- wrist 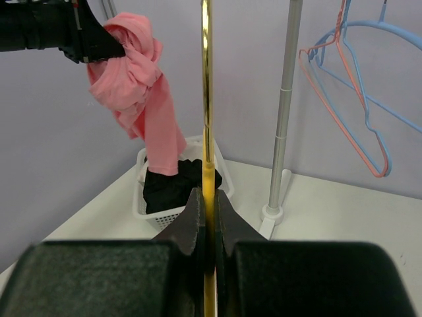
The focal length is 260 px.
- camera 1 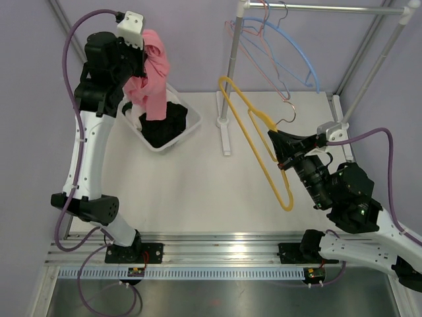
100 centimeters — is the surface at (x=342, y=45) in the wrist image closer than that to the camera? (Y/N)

Y

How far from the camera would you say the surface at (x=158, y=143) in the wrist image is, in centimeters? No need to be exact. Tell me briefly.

The camera is 56 centimeters from the surface at (x=158, y=143) in the wrist image.

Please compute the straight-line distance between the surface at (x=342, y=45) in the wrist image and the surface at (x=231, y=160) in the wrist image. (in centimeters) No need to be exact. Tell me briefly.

Just about 50 centimeters.

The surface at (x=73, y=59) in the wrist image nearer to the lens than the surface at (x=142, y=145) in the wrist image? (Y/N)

Y

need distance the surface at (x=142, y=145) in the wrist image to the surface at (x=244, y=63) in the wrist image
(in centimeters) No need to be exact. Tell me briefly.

Just about 57 centimeters.

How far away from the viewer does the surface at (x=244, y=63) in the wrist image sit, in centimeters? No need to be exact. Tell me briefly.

The depth is 71 centimeters.

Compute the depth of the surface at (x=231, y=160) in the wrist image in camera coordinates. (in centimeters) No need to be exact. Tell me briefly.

94 centimeters or so.

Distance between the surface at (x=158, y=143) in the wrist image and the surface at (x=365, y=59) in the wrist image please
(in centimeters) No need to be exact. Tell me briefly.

Roughly 49 centimeters in a straight line.

